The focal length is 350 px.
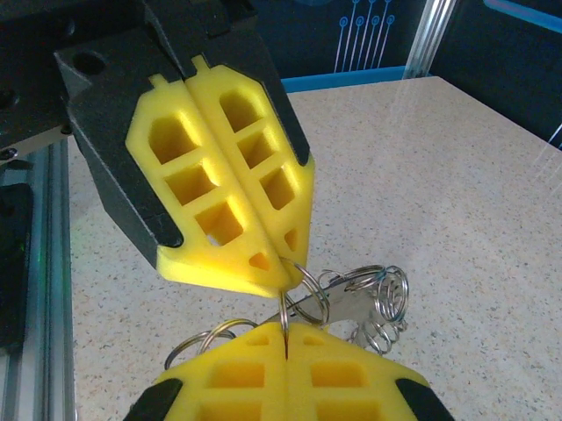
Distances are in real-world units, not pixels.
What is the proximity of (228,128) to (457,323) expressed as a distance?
0.31m

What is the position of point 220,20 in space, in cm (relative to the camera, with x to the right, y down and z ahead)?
(-1.6, -4.9, 8.7)

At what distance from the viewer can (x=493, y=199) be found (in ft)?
1.45

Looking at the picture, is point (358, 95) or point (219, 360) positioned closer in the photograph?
point (219, 360)

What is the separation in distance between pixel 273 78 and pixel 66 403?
0.27 m

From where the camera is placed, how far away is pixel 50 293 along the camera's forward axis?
0.975 ft

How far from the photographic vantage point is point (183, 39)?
0.268ft

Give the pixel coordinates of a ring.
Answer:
(310, 286)

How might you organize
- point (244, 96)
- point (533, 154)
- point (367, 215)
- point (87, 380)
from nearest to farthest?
point (244, 96), point (87, 380), point (367, 215), point (533, 154)

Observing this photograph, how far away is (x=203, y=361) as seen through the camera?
0.07m

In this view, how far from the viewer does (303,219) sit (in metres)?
0.10

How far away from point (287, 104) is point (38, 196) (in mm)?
391

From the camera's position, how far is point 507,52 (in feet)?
2.01

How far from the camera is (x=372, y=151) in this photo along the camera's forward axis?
497mm

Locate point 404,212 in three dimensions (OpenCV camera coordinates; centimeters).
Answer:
(14.5, -0.2, 40.9)

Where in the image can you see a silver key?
[347,303]

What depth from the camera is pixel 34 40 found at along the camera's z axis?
0.07 metres

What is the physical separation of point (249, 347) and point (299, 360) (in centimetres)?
1.2

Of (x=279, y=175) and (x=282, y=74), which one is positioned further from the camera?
(x=282, y=74)
